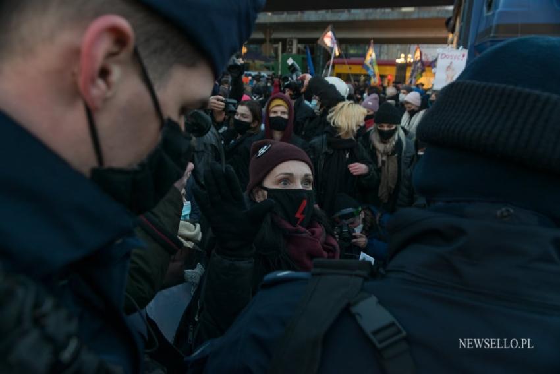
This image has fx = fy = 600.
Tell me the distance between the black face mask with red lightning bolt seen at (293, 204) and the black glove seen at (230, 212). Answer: ~349 mm
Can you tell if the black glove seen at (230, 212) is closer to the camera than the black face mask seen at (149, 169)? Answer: No.
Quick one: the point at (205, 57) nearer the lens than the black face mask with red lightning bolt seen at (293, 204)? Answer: Yes.
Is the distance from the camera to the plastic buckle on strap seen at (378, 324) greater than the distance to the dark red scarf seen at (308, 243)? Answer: No.
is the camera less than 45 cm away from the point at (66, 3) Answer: No.
